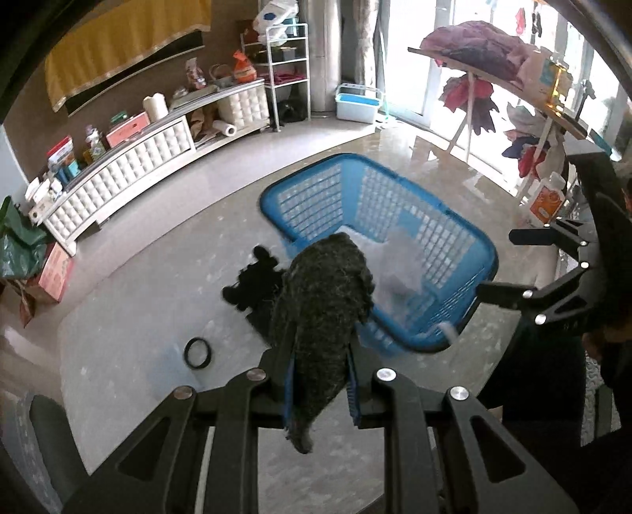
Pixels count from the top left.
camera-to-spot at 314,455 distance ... 8.6 inches
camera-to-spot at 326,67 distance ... 52.2 inches
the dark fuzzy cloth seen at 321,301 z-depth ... 3.8 inches
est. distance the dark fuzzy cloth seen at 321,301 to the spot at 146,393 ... 13.4 inches
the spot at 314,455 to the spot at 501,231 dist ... 21.0 inches
